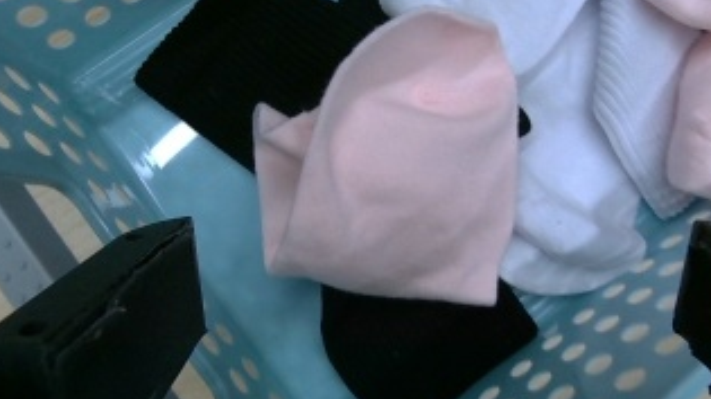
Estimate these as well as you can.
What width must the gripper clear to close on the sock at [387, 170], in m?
Approximately 0.087 meters.

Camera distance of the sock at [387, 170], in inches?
Depth: 6.1 inches.

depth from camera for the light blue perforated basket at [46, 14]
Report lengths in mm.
The depth is 160 millimeters.

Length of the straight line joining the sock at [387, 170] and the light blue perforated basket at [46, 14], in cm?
Roughly 12.5 centimeters in a straight line.

